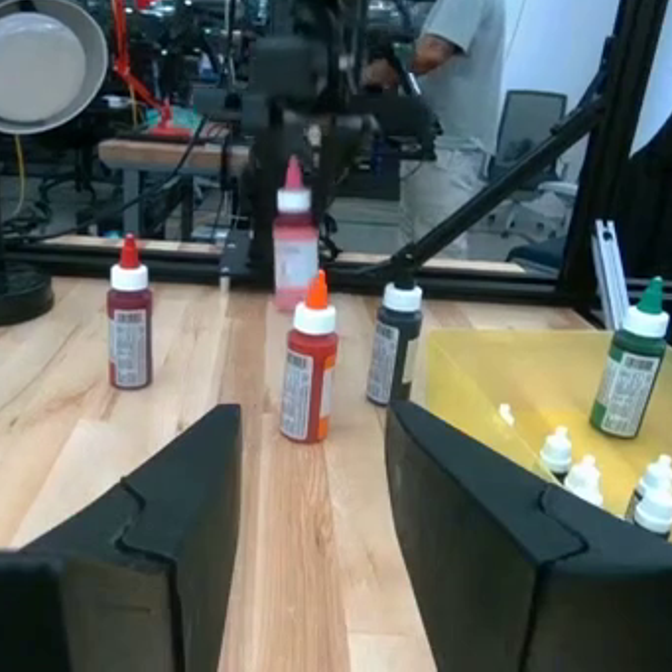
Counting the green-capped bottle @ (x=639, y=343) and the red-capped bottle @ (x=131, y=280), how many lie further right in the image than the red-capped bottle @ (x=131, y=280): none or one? one
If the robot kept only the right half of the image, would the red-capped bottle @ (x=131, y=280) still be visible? no
